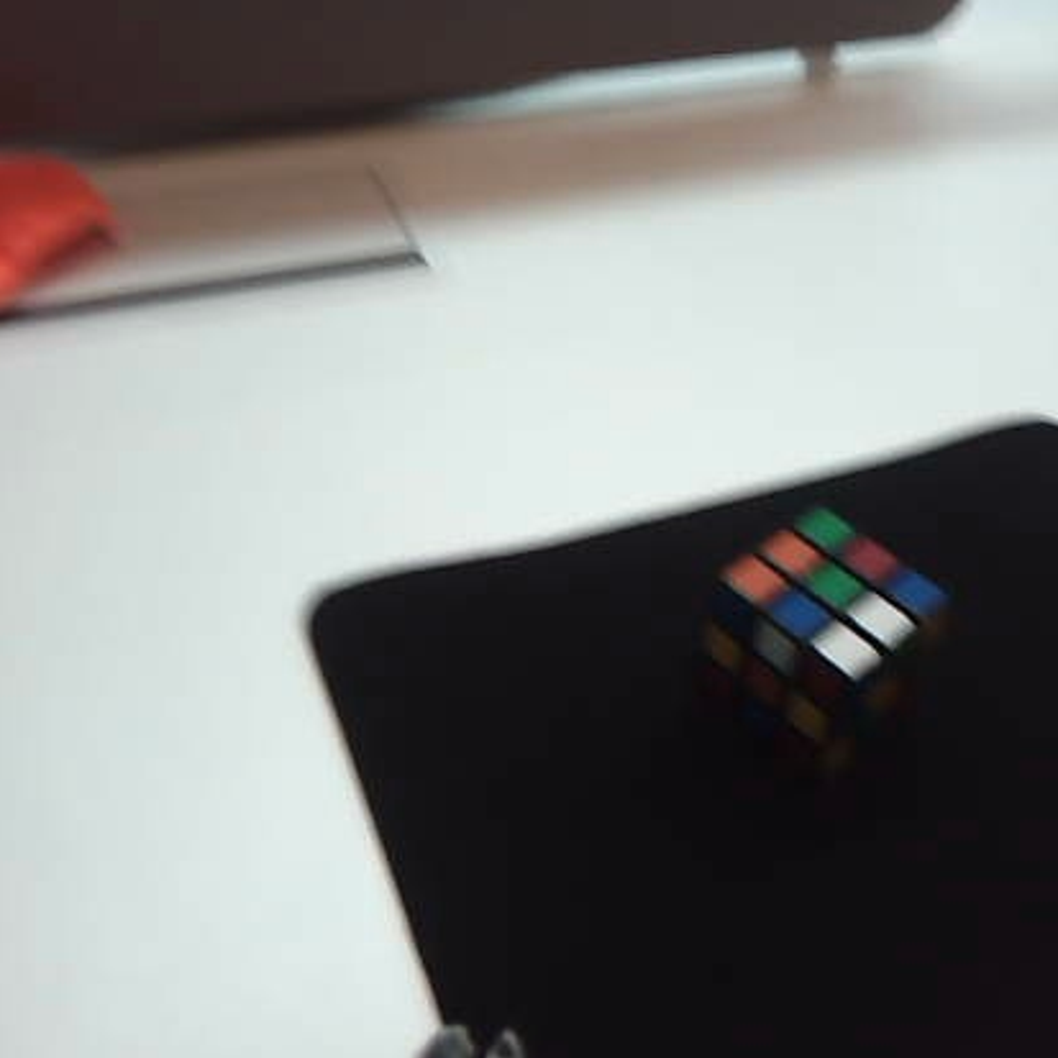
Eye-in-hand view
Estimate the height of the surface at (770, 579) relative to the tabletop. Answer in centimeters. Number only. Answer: 6.1
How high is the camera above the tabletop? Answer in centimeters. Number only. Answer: 34.1
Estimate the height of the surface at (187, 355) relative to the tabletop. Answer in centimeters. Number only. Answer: 0.0
